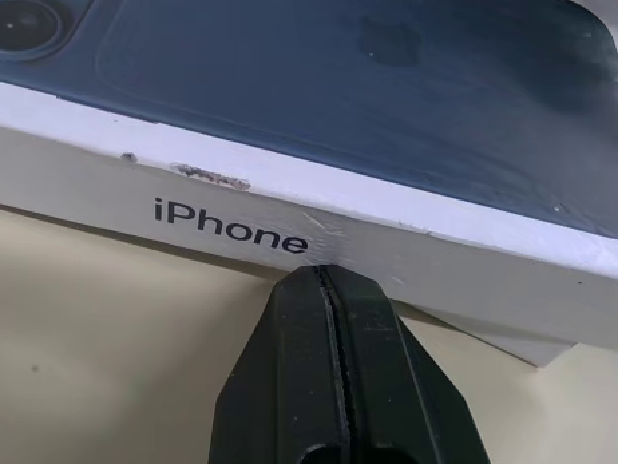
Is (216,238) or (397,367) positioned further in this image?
(216,238)

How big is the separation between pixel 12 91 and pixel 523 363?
0.123m

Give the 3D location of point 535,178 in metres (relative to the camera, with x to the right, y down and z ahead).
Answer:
(0.041, -0.010, 0.099)

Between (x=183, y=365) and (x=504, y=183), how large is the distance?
6.9 centimetres

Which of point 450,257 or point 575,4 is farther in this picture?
point 575,4

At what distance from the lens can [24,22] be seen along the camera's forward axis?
3.58 inches

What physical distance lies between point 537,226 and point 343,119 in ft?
0.124

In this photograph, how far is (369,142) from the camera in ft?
0.306

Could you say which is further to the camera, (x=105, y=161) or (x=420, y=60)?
(x=420, y=60)

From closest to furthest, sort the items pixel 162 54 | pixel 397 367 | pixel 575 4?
pixel 397 367
pixel 162 54
pixel 575 4

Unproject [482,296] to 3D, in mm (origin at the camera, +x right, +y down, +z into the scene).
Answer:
(31, 12, 98)

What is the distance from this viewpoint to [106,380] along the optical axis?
9.6cm

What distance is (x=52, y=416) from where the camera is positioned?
9.0 cm

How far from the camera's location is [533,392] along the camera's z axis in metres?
0.126

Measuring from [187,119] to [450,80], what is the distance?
5.5cm

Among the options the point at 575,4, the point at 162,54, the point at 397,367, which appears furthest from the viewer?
the point at 575,4

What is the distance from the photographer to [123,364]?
9.9cm

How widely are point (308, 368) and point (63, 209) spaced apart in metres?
0.057

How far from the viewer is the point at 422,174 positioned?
9.2 cm

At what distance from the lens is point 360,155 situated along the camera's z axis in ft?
0.299

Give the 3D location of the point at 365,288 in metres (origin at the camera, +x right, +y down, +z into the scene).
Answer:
(0.009, 0.009, 0.082)

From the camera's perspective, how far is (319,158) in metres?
0.088
